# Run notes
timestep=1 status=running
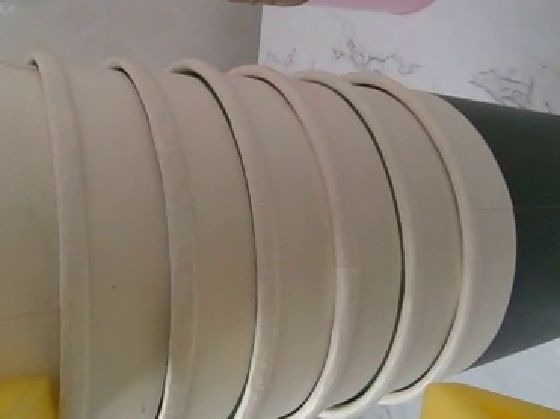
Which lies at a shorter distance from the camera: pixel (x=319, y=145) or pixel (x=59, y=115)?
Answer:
pixel (x=59, y=115)
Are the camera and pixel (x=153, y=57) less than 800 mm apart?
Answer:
yep
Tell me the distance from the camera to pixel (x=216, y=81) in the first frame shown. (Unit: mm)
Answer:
114
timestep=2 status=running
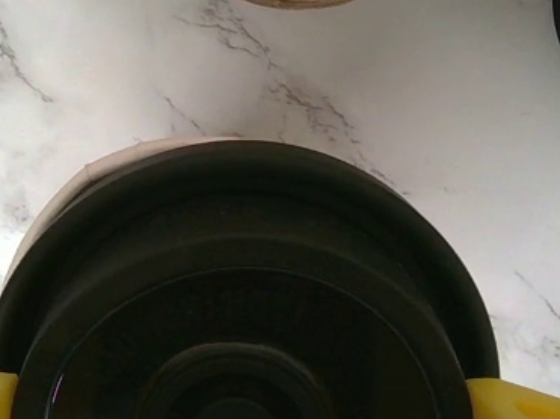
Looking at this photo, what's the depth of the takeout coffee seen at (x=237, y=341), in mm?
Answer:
85
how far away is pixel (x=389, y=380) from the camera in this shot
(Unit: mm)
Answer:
88
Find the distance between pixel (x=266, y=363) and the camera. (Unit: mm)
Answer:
85
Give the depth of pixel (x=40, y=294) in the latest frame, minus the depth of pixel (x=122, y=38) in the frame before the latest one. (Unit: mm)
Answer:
-428
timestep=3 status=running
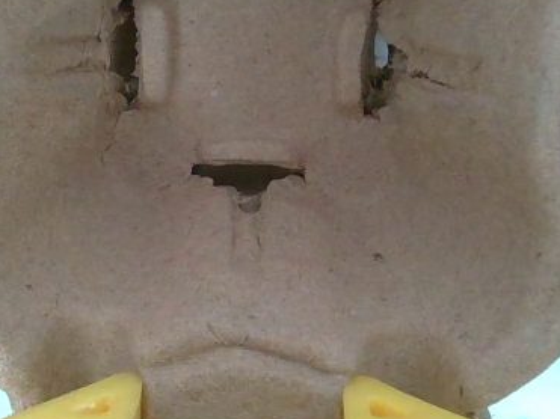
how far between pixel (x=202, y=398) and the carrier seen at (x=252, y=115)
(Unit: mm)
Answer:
65
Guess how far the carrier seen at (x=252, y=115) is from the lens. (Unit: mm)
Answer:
128
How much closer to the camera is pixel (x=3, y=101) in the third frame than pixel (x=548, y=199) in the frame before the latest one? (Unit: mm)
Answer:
138
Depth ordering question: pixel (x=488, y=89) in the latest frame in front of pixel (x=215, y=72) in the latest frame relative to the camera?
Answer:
yep
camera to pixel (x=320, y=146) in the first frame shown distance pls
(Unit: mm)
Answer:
113
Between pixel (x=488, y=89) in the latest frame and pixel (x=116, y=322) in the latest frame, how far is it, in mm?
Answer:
67
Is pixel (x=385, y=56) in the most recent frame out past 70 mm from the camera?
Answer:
yep
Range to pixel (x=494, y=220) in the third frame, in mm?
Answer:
93
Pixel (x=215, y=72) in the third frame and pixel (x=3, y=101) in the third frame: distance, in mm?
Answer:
53
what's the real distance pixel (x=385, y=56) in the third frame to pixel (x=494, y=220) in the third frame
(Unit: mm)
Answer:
48
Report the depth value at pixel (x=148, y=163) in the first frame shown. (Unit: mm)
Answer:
96
